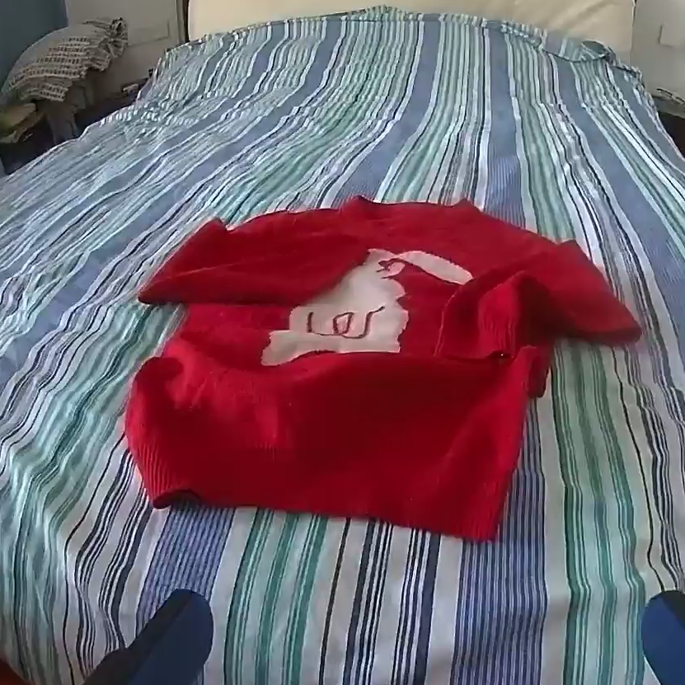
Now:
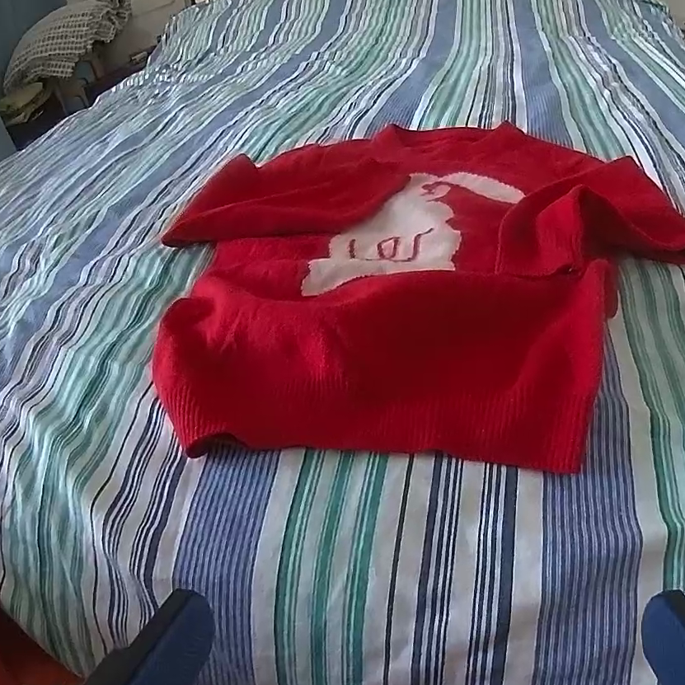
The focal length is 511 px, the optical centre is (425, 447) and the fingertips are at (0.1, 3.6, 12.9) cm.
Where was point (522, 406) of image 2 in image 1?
[448, 479]
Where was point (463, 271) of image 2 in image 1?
[406, 352]
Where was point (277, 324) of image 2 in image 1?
[237, 392]
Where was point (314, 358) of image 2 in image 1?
[268, 427]
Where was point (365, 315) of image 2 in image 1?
[315, 390]
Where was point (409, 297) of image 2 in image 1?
[355, 375]
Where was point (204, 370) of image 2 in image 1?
[171, 429]
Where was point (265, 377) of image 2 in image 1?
[224, 441]
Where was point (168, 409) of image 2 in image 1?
[138, 462]
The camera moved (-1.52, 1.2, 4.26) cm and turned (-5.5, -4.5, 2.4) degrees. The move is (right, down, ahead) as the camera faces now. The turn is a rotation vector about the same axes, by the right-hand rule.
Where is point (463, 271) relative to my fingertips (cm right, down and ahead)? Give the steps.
In image 1: (406, 352)
Lens distortion: too large to triangulate
Depth ~ 33.8 cm
Right of the camera ~ 2.7 cm
Down from the camera ~ -12.2 cm
Offset = (right, down, depth) - fingertips = (2.7, -12.2, 33.8) - (0.1, 3.6, 12.9) = (2.6, -15.8, 20.9) cm
Between the fingers? no
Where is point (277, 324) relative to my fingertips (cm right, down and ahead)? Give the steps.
In image 1: (237, 392)
Lens distortion: too large to triangulate
Depth ~ 33.6 cm
Right of the camera ~ -10.2 cm
Down from the camera ~ -8.5 cm
Offset = (right, down, depth) - fingertips = (-10.2, -8.5, 33.6) - (0.1, 3.6, 12.9) = (-10.3, -12.1, 20.7) cm
Between the fingers? no
